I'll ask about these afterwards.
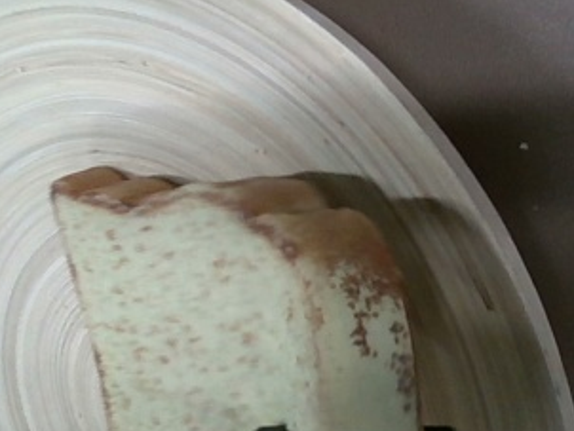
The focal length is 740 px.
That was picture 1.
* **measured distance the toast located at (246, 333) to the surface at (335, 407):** 4 cm
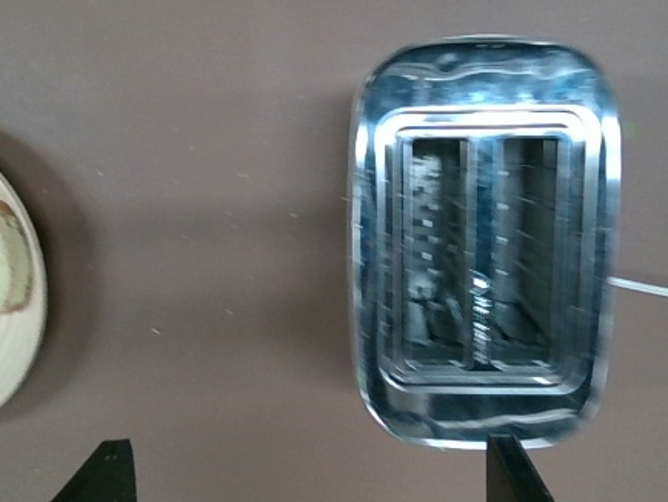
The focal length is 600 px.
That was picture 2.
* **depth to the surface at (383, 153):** 34 cm
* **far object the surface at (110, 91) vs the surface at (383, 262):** the surface at (110, 91)
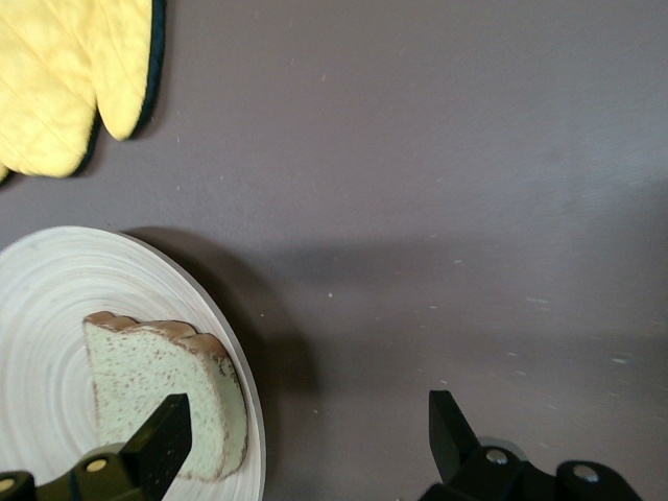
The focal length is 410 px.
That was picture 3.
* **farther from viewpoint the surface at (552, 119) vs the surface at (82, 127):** the surface at (82, 127)
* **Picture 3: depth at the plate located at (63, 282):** 32 cm
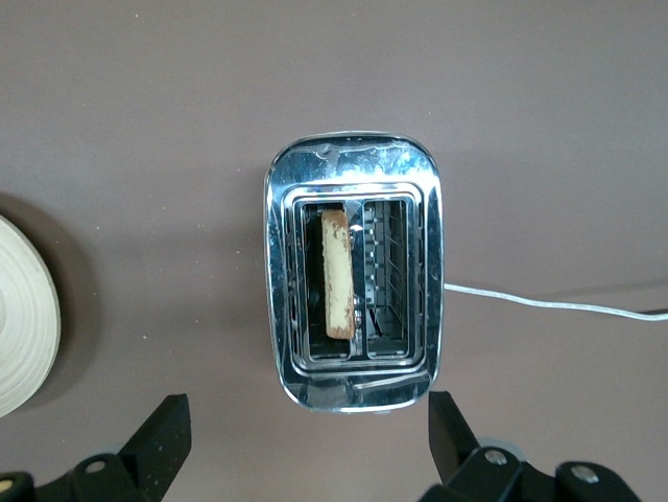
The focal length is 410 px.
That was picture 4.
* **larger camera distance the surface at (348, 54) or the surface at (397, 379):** the surface at (348, 54)
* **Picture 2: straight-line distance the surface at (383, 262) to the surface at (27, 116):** 39 cm
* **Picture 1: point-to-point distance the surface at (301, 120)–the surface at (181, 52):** 4 cm
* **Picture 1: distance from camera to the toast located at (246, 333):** 16 cm
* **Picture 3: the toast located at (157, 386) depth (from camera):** 29 cm
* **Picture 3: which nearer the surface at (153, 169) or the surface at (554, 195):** the surface at (554, 195)
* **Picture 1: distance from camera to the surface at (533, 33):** 18 cm
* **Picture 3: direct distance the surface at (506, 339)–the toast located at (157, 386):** 24 cm
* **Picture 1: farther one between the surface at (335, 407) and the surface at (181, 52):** the surface at (181, 52)
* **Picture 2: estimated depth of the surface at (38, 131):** 55 cm
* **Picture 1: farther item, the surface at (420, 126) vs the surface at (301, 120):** the surface at (301, 120)
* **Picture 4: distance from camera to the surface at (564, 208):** 52 cm
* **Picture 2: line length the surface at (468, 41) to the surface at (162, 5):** 31 cm
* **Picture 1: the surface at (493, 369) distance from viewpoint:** 16 cm
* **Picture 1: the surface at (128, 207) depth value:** 19 cm
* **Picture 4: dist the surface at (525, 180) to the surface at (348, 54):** 27 cm
